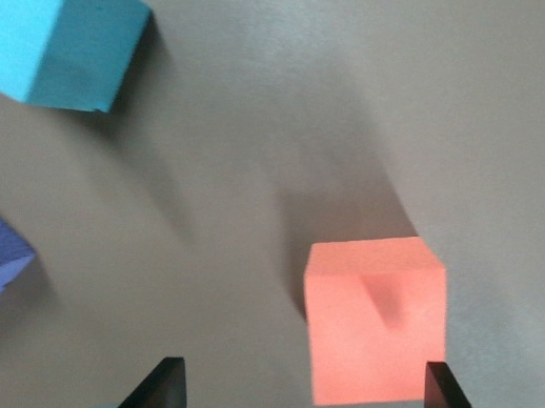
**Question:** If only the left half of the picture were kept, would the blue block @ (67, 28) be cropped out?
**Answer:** no

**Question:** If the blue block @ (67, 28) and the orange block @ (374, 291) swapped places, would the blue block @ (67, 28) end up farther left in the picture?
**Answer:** no

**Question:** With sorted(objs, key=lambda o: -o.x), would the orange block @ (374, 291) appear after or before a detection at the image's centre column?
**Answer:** before

